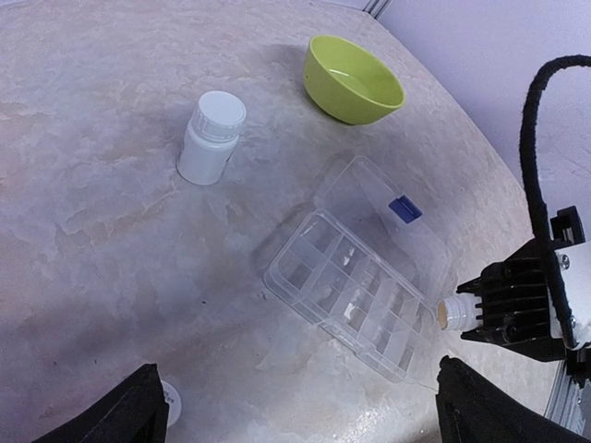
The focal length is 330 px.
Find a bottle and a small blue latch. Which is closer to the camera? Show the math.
Bottle: pixel (212, 134), depth ≈ 17.3 cm
Small blue latch: pixel (403, 207), depth ≈ 27.8 cm
Compare the depths: 17.3 < 27.8
Closer: bottle
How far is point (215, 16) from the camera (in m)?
0.331
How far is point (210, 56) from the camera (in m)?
0.285
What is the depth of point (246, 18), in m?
0.356
